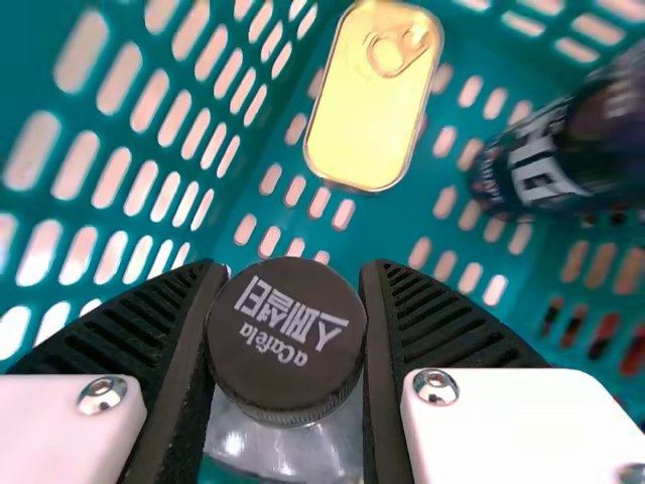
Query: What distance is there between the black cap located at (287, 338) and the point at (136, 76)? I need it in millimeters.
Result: 110 millimeters
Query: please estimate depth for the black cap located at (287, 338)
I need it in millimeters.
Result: 92 millimeters
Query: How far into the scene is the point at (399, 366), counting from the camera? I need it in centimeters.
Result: 8.0 centimeters
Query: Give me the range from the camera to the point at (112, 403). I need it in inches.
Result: 2.6 inches
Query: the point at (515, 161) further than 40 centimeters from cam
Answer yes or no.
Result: no
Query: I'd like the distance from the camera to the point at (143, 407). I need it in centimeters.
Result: 6.9 centimeters
